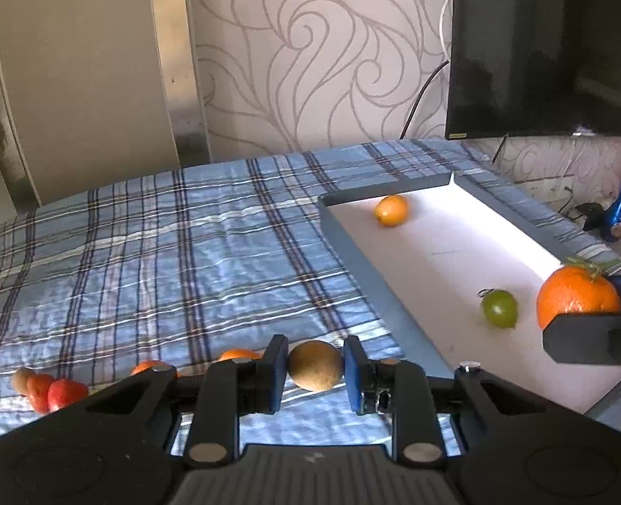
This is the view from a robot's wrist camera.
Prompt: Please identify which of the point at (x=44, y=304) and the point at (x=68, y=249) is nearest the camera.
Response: The point at (x=44, y=304) and the point at (x=68, y=249) differ in depth, and the closer of them is the point at (x=44, y=304).

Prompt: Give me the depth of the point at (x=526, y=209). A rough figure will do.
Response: In this image, the depth of the point at (x=526, y=209) is roughly 0.41 m.

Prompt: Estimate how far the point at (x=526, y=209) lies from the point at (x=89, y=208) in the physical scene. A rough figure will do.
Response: The 3D distance between the point at (x=89, y=208) and the point at (x=526, y=209) comes to 0.57 m.

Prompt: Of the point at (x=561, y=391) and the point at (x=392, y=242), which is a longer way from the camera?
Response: Of the point at (x=561, y=391) and the point at (x=392, y=242), the more remote from the camera is the point at (x=392, y=242).

